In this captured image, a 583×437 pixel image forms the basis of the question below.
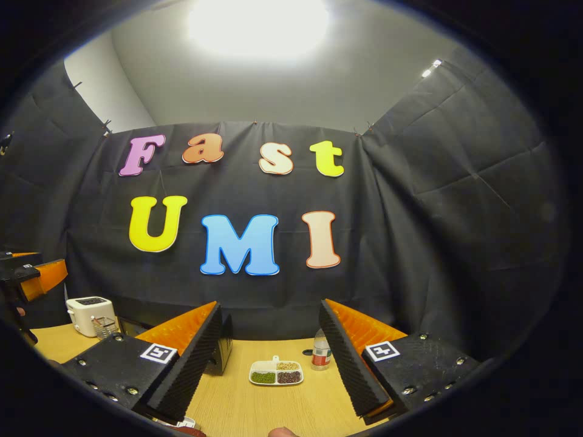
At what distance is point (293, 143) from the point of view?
3.408ft

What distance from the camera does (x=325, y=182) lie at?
96.8 centimetres

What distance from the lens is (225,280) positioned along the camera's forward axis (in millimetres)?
726

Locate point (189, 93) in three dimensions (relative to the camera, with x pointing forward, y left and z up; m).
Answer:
(1.546, 1.090, 1.625)

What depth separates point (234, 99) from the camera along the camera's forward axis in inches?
67.04

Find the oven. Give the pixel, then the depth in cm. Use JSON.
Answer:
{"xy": [225, 345], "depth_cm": 43.7}

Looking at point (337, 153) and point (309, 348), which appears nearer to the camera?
point (309, 348)

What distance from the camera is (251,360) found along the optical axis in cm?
46.7

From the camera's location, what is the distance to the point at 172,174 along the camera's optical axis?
2.785 ft

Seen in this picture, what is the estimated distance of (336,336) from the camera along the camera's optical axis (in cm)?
10.3

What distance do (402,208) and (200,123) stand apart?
127.3 cm

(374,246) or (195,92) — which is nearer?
(374,246)

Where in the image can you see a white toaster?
[88, 314]

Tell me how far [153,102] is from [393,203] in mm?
2728

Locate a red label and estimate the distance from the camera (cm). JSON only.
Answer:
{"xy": [320, 351], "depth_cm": 41.5}

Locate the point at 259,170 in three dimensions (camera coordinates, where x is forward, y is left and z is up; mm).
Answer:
(930, 156, 271)

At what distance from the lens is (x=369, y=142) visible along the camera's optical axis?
1.083 m

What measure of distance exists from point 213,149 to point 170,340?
1.064 meters

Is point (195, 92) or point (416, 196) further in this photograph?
point (195, 92)

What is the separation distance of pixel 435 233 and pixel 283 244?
2.197ft
